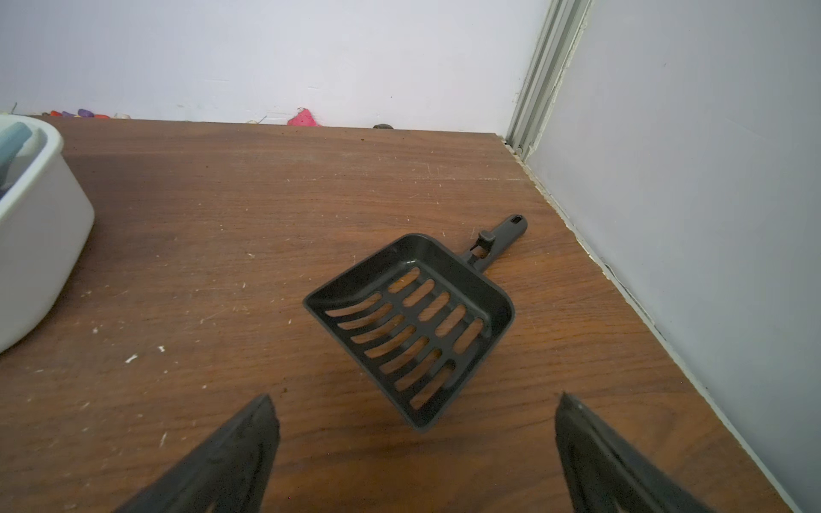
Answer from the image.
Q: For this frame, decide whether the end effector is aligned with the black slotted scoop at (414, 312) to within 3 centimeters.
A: No.
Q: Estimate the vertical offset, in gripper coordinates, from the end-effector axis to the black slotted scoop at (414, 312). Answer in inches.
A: 1.8 inches down.
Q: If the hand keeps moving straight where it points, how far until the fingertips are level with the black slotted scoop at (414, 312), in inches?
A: 4.2 inches.
